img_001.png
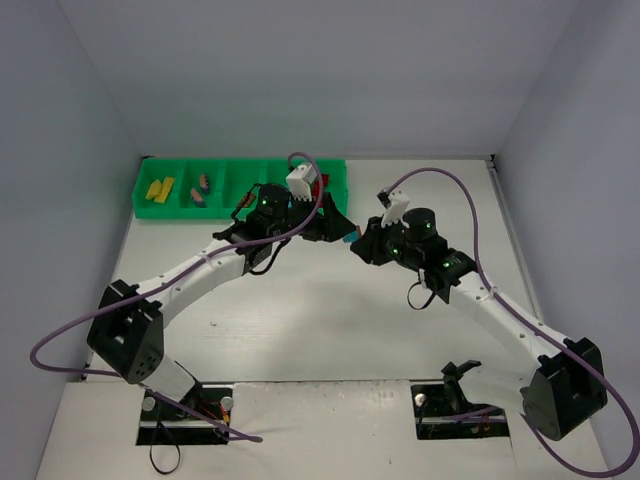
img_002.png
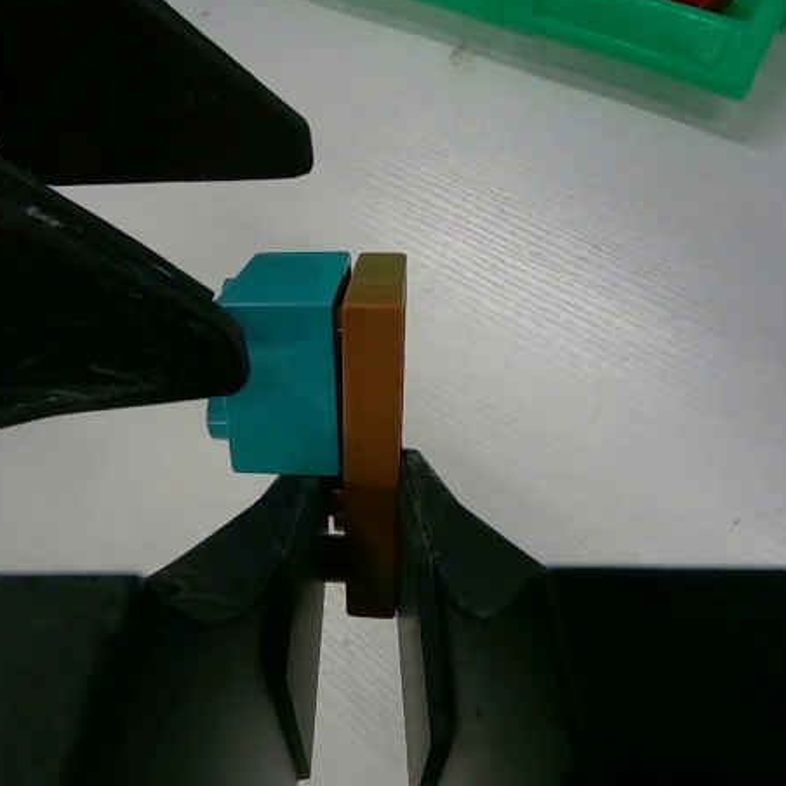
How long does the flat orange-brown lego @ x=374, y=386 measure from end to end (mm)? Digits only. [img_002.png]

68

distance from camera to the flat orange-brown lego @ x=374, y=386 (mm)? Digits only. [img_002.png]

111

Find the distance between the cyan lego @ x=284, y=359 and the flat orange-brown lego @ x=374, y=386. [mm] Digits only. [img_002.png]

15

